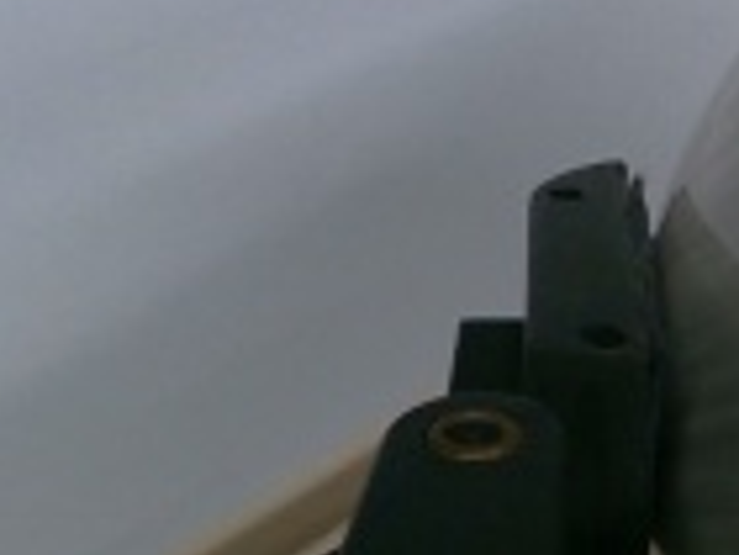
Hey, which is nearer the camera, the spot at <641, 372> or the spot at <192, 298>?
the spot at <641, 372>
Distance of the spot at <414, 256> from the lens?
169 mm
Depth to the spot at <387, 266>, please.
168 mm
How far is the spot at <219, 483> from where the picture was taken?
154 mm
